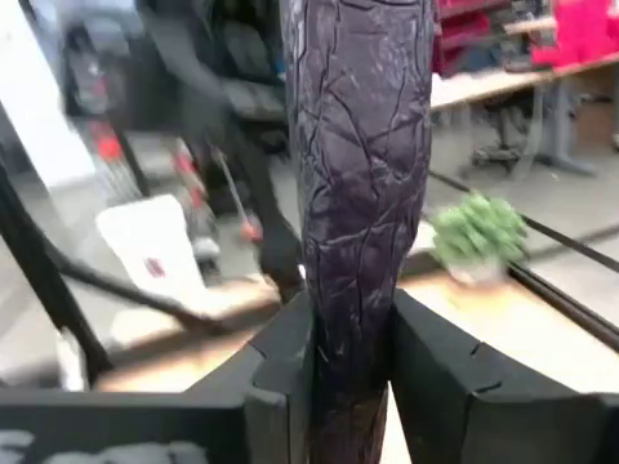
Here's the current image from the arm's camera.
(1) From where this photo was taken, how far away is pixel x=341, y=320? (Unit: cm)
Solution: 8.6
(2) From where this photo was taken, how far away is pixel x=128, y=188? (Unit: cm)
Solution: 252.1
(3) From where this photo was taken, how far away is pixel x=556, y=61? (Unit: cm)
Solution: 250.3
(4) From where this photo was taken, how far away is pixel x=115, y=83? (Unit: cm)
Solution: 20.6
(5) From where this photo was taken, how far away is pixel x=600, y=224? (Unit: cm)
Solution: 226.7
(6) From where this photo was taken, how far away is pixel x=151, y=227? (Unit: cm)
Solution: 224.4
